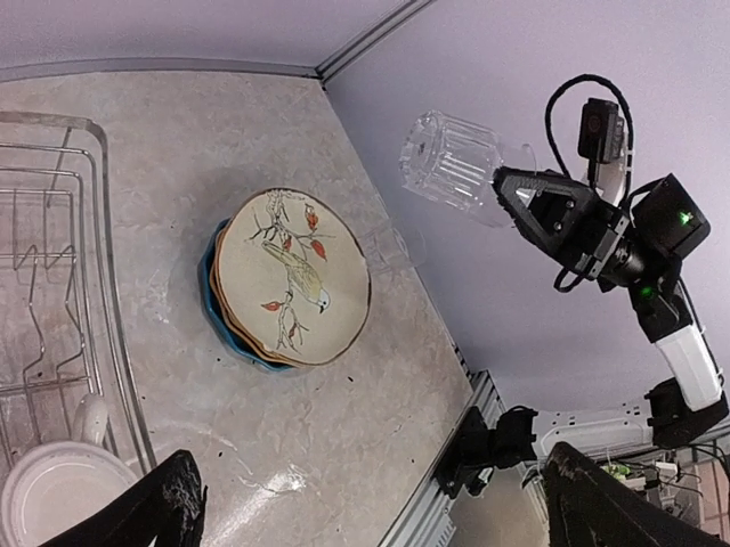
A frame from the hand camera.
hey, could you tell me where the cream mug is compared to the gripper's fingertips? i'd like x, y, z in cm, with the camera's axes being x right, y down, z forward.
(-17.7, 6.9, 7.0)
